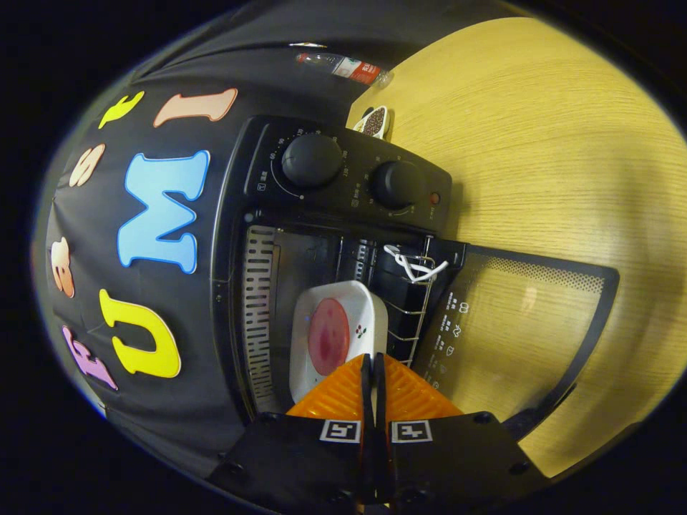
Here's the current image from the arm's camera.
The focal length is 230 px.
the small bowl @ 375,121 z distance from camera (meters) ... 0.32
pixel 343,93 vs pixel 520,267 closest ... pixel 520,267
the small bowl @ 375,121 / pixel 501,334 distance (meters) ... 0.38
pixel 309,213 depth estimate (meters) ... 0.13
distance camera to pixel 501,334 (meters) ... 0.11
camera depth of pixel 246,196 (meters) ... 0.11
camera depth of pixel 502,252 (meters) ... 0.13
